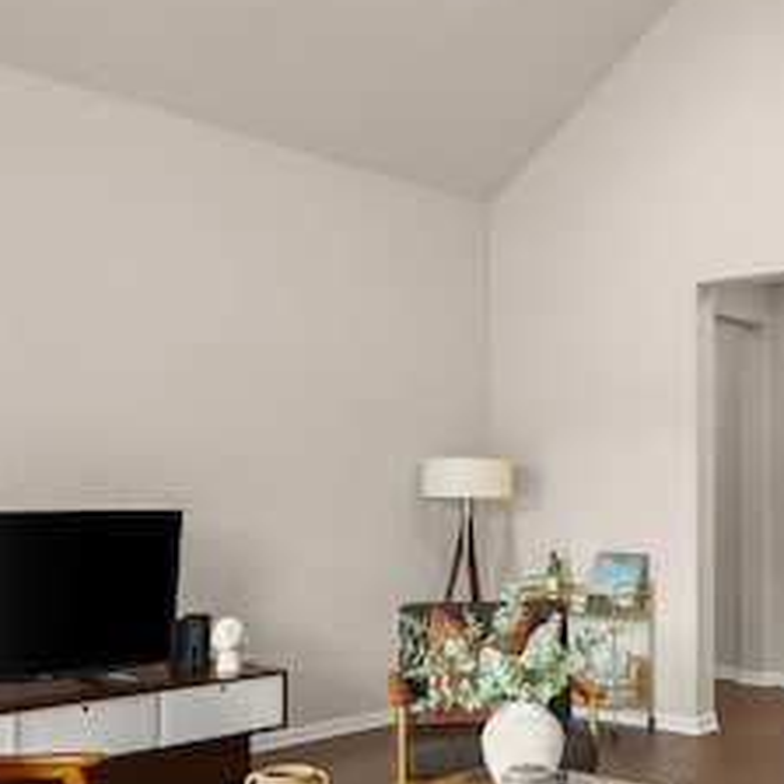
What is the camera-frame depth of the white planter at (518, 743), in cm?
352.7
